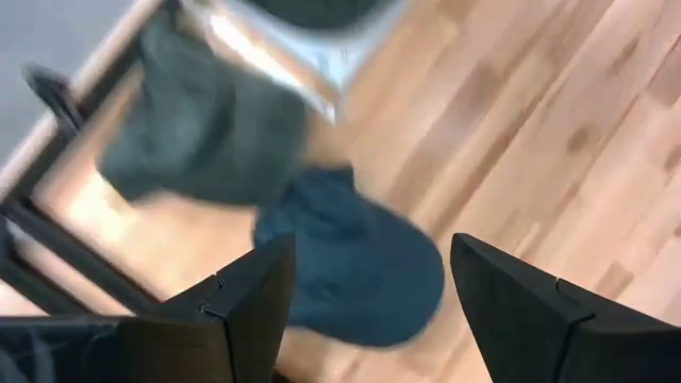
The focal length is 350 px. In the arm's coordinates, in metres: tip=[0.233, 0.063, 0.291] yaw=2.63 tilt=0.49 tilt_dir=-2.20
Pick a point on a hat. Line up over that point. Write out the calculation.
Hat: at (209, 143)
Spot straight below the gripper: (340, 246)
Error right in the image ≈ -0.136 m
Error up in the image ≈ 0.108 m
Image right, in the arm's axes = (cos(yaw), sin(yaw)) = (cos(2.63), sin(2.63)) = (-0.872, 0.490)
Image up, in the arm's axes = (-sin(yaw), cos(yaw)) = (-0.490, -0.872)
Move = error right * image right + error up * image up = -0.136 * (-0.872, 0.490) + 0.108 * (-0.490, -0.872) = (0.066, -0.161) m
Goal = tip + move = (0.233, 0.063) + (0.066, -0.161) = (0.299, -0.098) m
Distance to move = sqrt(0.066^2 + (-0.161)^2) = 0.174 m
Lined up already (within 0.02 m)? 0.174 >= 0.02, so no
